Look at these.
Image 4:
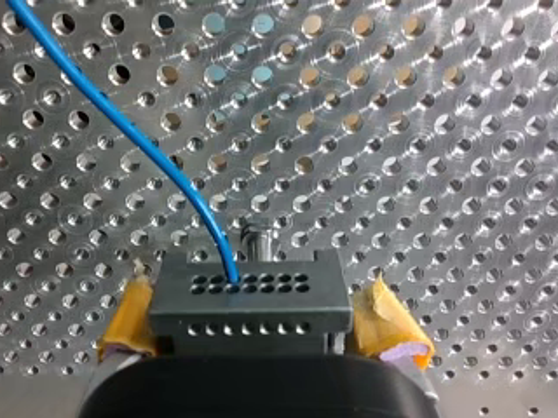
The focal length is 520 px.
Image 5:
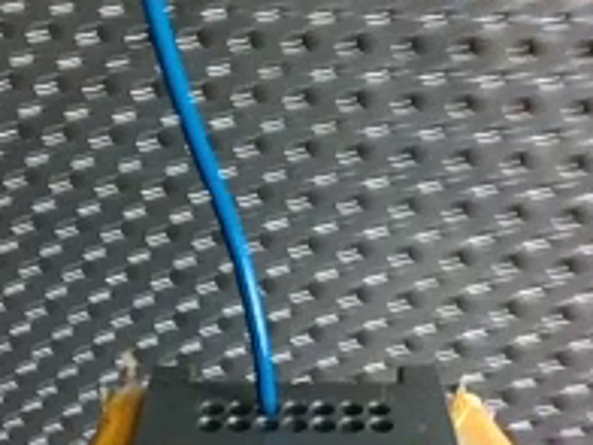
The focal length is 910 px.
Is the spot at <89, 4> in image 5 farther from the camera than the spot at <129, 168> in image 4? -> yes
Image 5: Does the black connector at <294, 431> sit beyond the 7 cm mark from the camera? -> yes
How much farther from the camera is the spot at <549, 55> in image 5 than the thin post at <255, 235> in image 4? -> 6.8 cm
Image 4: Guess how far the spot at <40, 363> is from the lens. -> around 29.5 cm
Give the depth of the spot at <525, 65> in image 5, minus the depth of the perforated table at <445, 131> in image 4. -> 8.5 cm
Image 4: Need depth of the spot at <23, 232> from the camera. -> around 25.4 cm
